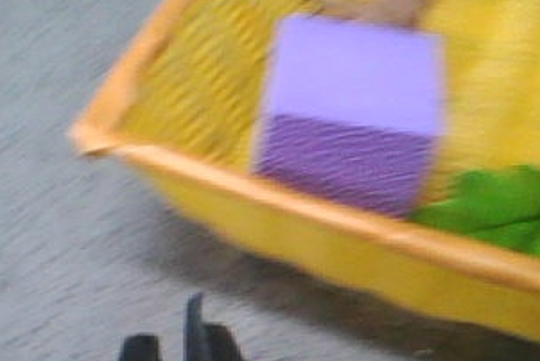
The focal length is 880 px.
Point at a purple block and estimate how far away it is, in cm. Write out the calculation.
Location: (350, 124)
Edge pixels: (263, 94), (439, 130)
Apparent size = √((439 − 263)² + (130 − 94)²) = 180 px
Real size ≈ 6.2 cm
Depth = focal length × real size / apparent size = 880 × 6.2 / 180 = 30.3 cm
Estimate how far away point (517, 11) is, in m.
0.47
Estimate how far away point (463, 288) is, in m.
0.28
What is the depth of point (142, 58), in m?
0.34
